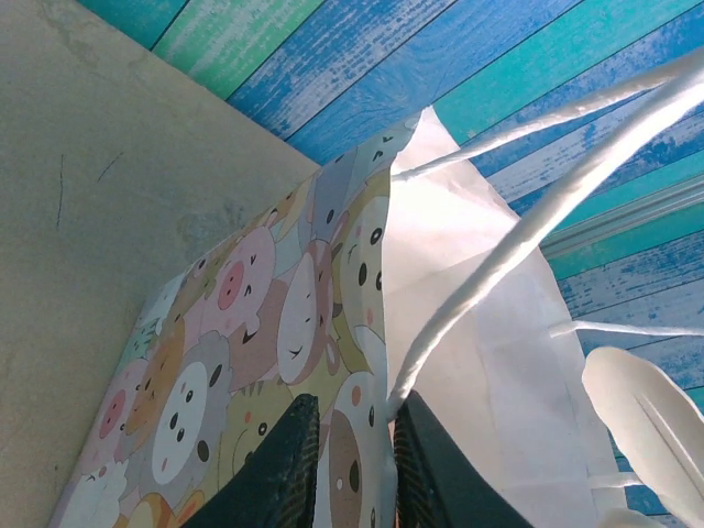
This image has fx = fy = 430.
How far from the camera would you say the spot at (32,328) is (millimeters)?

I'd say 272 mm.

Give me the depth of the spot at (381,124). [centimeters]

Looks like 58.2 cm.

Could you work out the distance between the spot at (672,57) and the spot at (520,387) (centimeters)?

Around 53.9 cm.

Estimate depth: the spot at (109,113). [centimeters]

37.5 cm or so.

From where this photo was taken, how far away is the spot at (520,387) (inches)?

Roughly 8.7 in from the viewpoint.

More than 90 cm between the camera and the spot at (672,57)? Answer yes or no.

no

